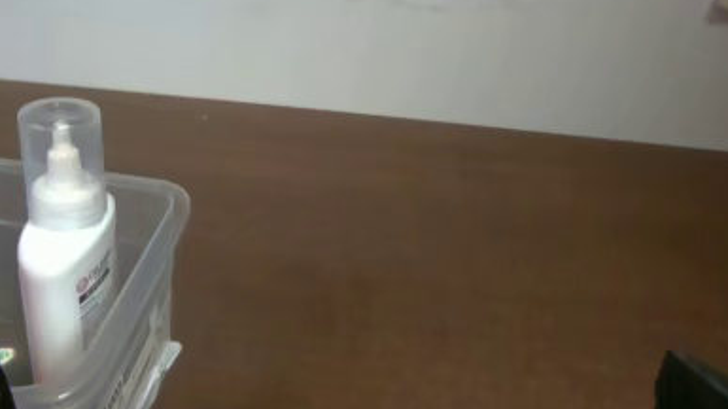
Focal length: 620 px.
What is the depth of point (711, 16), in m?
0.55
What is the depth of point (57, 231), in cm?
24.1
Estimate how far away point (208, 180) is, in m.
0.48
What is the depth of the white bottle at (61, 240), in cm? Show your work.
Physical size ≈ 3.6 cm
Endpoints: (19, 240), (114, 240)
Size in the image = 114 − 19 = 95 px
Distance = focal length × physical size ÷ size in the image = 620 × 3.6 ÷ 95 = 23.5 cm
